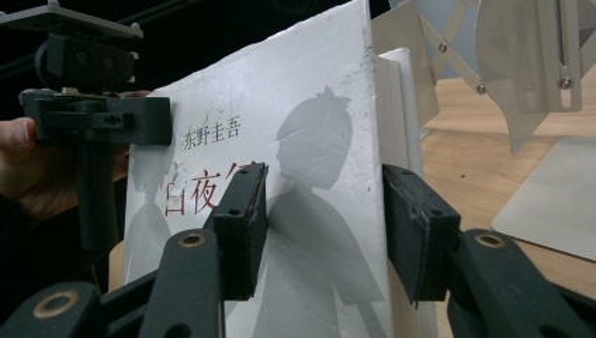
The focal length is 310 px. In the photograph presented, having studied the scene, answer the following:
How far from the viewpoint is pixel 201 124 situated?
15.6 centimetres

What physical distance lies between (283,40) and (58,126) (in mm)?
142

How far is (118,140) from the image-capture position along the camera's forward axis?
168mm

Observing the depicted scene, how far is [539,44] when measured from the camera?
0.796 feet

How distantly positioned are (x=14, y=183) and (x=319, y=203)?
0.246m

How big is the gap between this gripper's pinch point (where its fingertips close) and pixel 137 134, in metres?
0.112

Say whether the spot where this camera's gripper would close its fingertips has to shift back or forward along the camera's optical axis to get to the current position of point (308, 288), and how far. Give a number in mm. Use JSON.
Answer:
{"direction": "back", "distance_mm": 20}

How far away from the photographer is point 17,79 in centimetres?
90.1

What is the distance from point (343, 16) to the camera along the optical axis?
0.313 ft

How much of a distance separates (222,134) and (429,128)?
1.080 ft

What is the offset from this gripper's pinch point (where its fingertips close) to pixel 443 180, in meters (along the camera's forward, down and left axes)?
(0.180, 0.005, -0.131)

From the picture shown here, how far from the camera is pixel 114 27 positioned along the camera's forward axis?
0.741ft

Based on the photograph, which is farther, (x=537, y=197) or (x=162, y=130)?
(x=537, y=197)

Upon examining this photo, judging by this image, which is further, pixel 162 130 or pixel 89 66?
pixel 89 66

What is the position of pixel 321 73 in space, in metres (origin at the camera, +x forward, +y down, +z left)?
(0.099, -0.031, -0.008)

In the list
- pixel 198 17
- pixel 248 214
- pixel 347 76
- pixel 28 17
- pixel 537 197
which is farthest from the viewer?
pixel 198 17

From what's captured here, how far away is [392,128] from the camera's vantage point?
0.099 metres

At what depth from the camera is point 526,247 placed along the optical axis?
7.80 inches

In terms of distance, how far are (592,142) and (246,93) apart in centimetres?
29.0

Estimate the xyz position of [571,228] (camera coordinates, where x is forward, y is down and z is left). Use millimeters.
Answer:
(193, 38, -174)

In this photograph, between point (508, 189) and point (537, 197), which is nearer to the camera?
point (537, 197)

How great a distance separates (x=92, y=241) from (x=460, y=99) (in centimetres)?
46.0

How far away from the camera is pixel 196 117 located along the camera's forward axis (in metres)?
0.161

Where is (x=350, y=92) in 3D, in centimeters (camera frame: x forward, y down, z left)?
(9.2, -2.3, -1.6)

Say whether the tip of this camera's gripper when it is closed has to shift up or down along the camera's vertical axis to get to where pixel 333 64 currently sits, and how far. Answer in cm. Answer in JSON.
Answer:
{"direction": "up", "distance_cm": 3.9}

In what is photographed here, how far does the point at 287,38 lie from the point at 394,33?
10.01 inches

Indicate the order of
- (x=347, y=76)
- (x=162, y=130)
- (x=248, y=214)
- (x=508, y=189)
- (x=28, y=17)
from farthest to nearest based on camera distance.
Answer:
(x=508, y=189) → (x=28, y=17) → (x=162, y=130) → (x=347, y=76) → (x=248, y=214)
